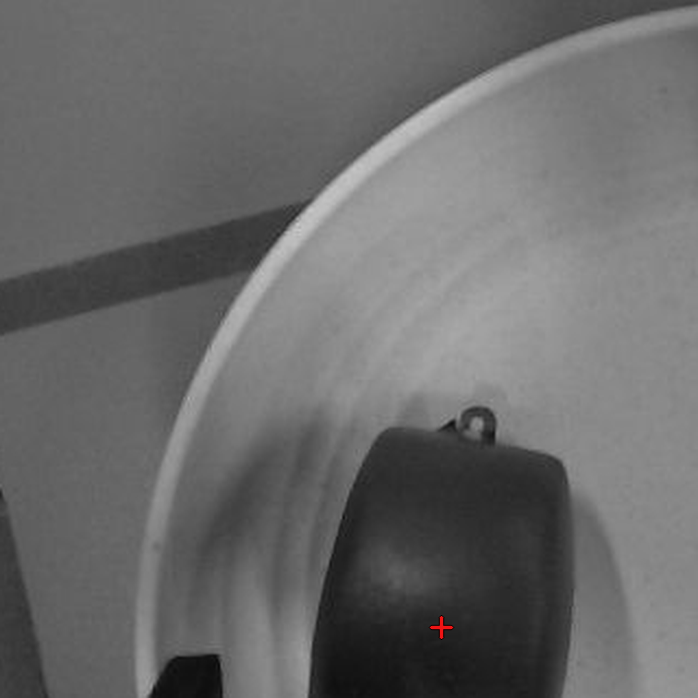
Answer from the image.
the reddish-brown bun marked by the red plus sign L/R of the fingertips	left
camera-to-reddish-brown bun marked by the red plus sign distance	6 inches
